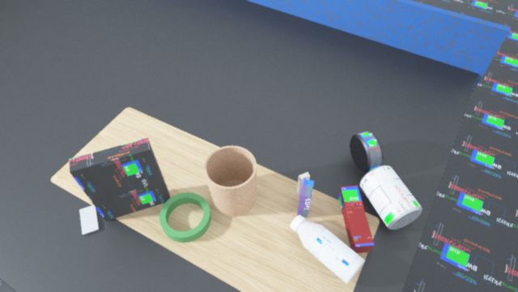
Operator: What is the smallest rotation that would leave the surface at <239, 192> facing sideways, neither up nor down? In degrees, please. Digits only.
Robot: 1
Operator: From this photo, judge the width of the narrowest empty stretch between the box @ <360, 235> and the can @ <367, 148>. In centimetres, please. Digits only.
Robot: 4.8
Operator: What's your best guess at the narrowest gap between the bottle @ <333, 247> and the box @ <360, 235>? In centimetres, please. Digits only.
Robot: 0.8
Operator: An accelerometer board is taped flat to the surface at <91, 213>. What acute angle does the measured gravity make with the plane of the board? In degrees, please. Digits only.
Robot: 89
